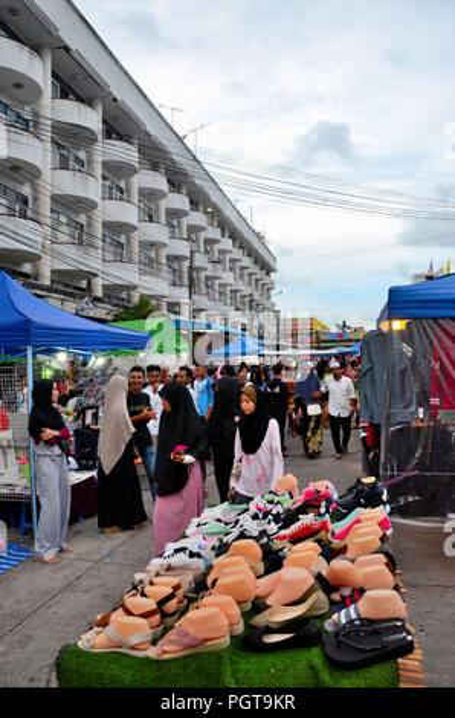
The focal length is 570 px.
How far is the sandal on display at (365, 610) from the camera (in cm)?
253.9
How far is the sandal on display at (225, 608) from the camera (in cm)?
255.7
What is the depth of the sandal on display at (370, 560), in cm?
296.9
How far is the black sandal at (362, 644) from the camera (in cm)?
238.3
